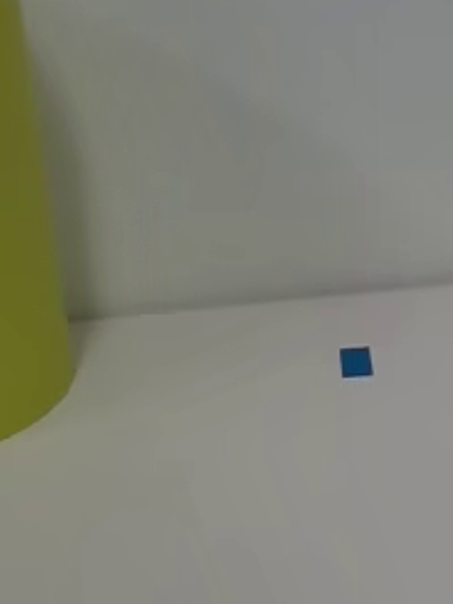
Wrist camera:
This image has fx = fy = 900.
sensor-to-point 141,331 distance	63.0 cm
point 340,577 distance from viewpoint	37.4 cm
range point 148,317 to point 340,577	31.7 cm
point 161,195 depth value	62.6 cm
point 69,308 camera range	66.2 cm
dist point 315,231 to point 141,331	13.9 cm
